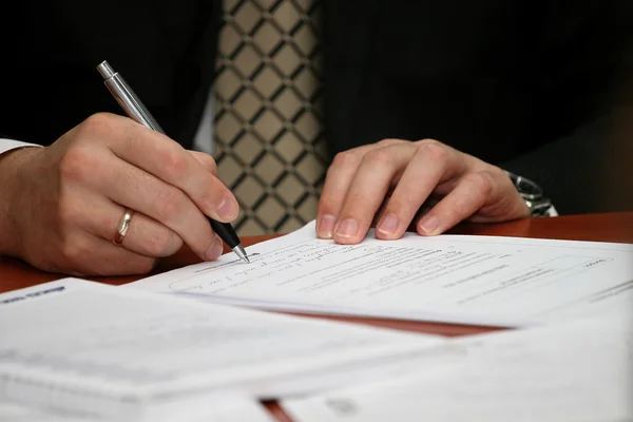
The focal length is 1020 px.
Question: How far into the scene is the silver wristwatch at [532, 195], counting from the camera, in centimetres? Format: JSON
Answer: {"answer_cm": 70.2}

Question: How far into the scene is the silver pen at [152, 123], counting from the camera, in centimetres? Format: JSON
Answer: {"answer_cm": 51.2}

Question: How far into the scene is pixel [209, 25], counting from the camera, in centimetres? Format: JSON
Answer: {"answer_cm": 85.1}

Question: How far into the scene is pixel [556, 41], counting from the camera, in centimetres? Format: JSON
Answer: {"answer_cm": 96.6}

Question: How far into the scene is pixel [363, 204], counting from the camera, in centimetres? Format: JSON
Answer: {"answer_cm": 55.2}

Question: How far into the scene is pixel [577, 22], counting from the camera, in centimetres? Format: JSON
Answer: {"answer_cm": 96.1}

